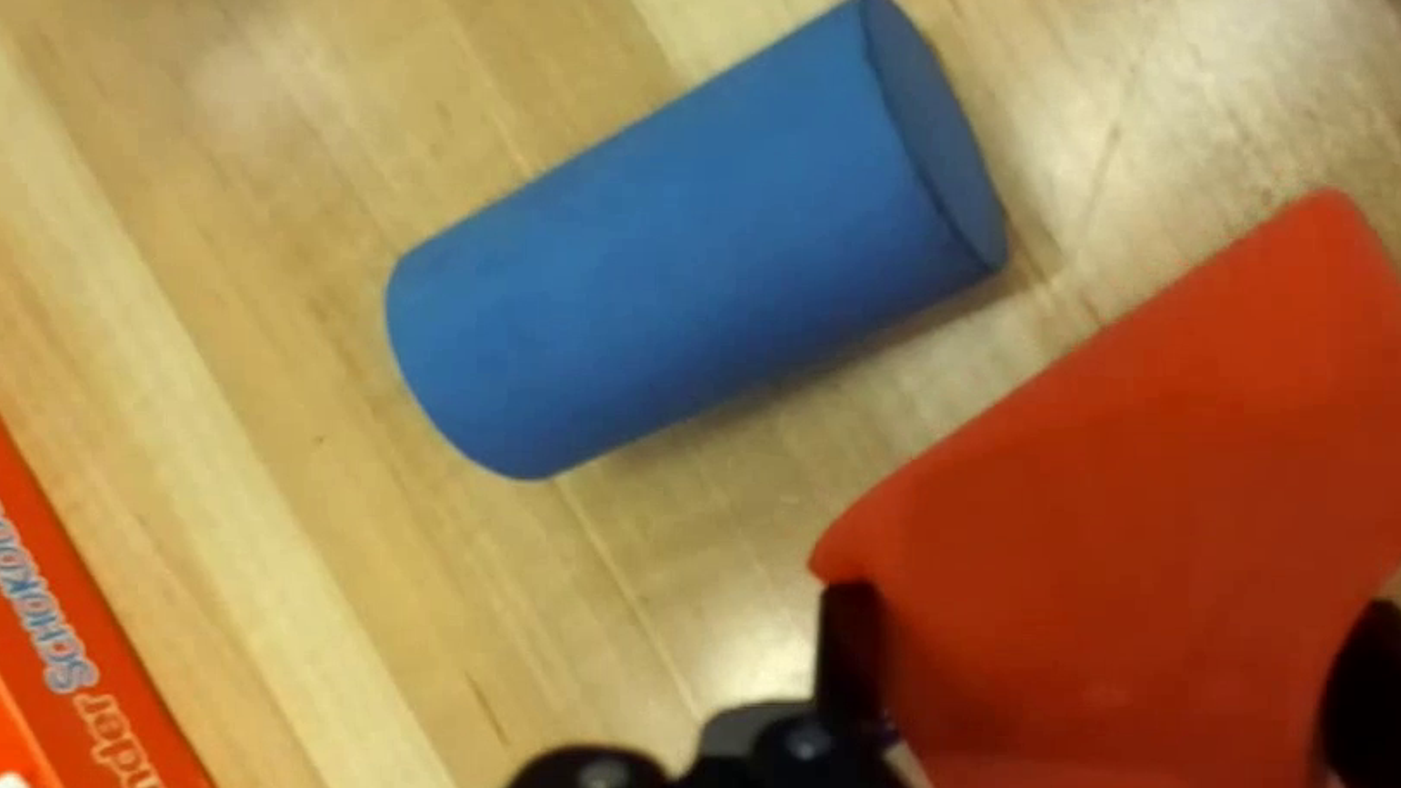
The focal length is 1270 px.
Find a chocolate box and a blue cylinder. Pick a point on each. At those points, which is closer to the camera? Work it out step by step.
Chocolate box: pixel (6, 652), depth ~ 21.9 cm
Blue cylinder: pixel (695, 235), depth ~ 15.4 cm
Depths: 15.4 < 21.9
Closer: blue cylinder
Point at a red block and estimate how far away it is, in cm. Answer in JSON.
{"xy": [1196, 408], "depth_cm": 14.6}
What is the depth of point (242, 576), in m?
0.231
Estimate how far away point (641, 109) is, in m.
0.192
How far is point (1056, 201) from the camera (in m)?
0.176
